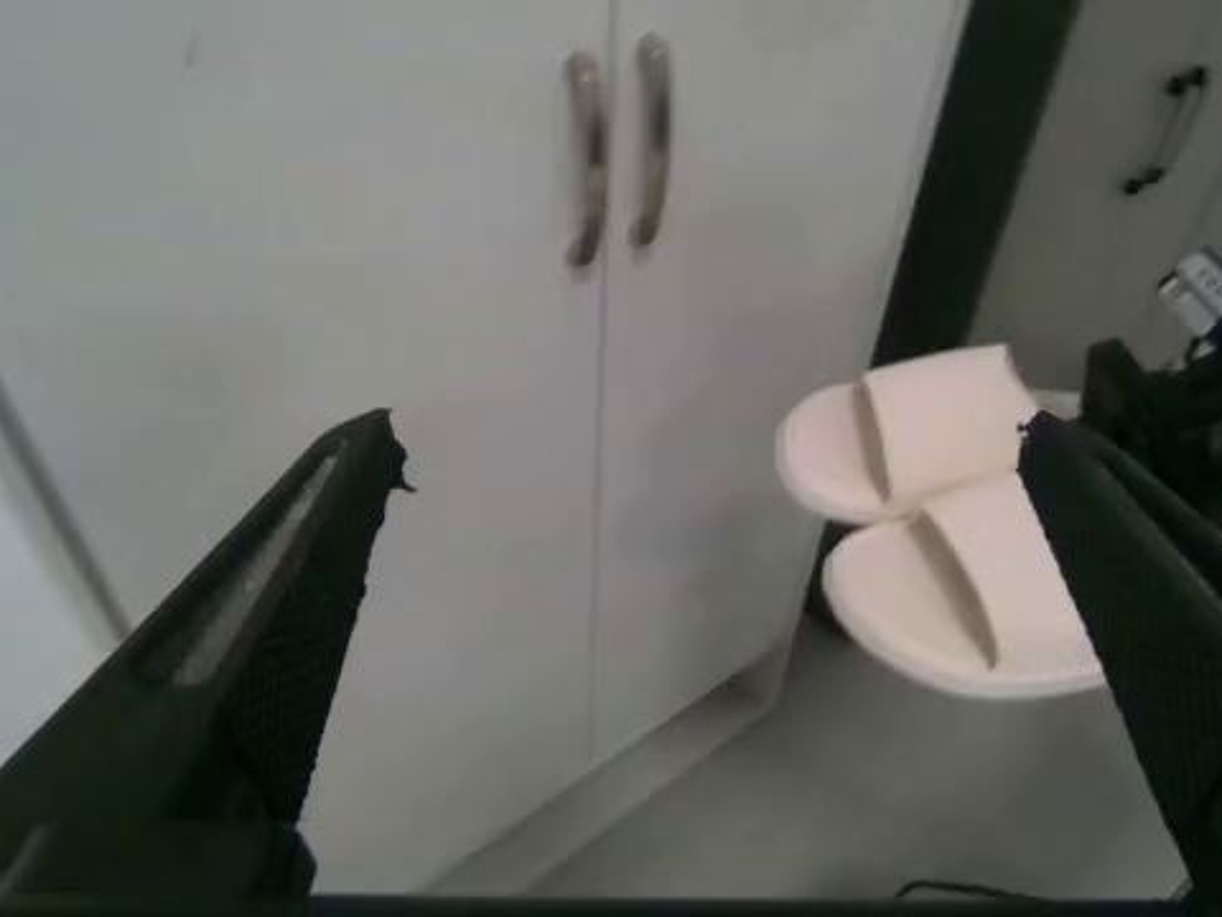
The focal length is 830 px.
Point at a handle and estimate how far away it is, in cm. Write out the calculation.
Location: (584, 77)
Endpoints: (586, 54), (589, 263)
Apparent size = √((589 - 586)² + (263 - 54)²) = 209 px
Real size ≈ 6.9 cm
Distance = focal length · real size / apparent size = 830 · 6.9 / 209 = 27.4 cm
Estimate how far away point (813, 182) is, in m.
0.371
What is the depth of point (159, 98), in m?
0.183
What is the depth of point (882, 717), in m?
0.824
